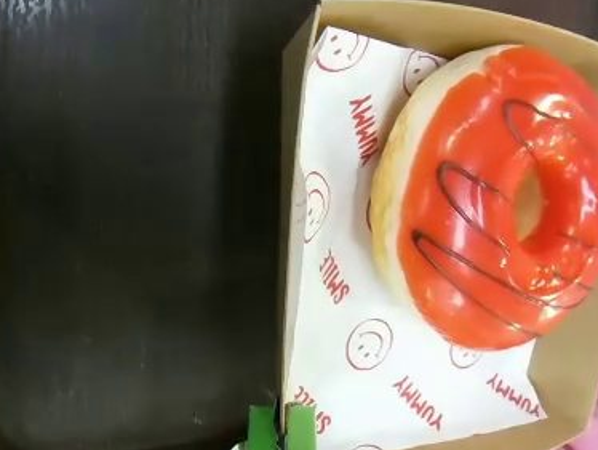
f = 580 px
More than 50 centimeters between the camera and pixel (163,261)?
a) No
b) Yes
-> a) No
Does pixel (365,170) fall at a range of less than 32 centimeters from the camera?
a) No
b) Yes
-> b) Yes
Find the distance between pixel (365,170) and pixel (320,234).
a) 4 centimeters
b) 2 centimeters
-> b) 2 centimeters
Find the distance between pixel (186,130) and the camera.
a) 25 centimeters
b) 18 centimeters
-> b) 18 centimeters
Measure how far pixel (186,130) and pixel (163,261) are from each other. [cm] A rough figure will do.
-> 4 centimeters.
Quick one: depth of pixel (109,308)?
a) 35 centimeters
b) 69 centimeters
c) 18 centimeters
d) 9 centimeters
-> c) 18 centimeters
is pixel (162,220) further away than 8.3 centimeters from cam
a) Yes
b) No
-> a) Yes
